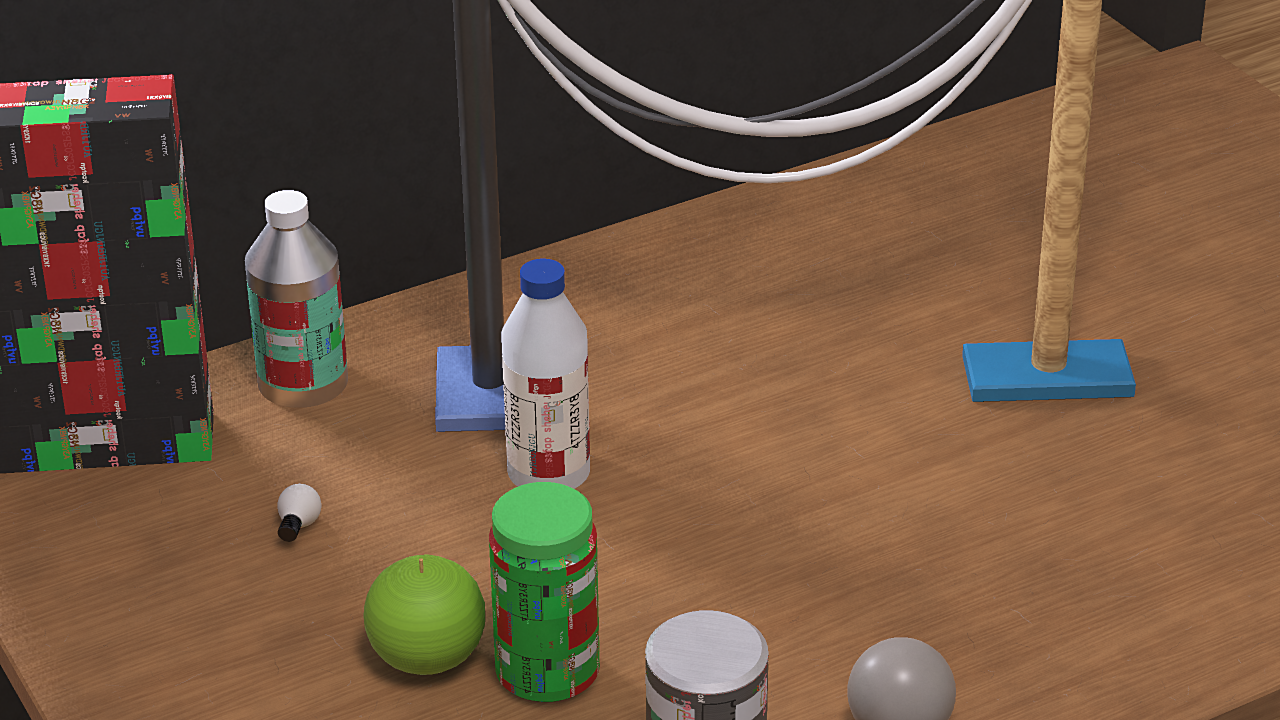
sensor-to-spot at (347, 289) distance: 2.44 m
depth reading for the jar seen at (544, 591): 1.80 m
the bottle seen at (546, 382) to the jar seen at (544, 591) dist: 0.22 m
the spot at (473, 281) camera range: 2.06 m
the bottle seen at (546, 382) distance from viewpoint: 1.98 m
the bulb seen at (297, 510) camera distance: 1.99 m
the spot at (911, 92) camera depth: 1.99 m
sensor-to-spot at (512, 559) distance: 1.80 m
